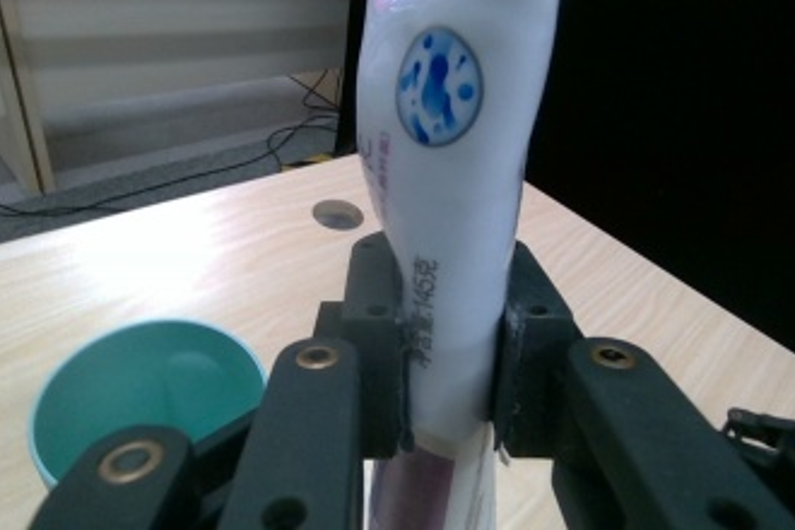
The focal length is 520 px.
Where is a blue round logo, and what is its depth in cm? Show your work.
Position in the image: (439, 87)
Opposite edges: (440, 27), (440, 145)
Span in the image = 145 - 27 = 118 px
Physical span ≈ 1.5 cm
Depth = focal length · physical span / span in the image = 520 · 1.5 / 118 = 6.6 cm
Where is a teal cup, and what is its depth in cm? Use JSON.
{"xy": [167, 372], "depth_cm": 25.4}
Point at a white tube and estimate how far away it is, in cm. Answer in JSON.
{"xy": [461, 6], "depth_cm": 6.3}
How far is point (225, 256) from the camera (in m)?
0.42
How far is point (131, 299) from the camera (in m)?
0.37
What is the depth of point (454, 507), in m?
0.09
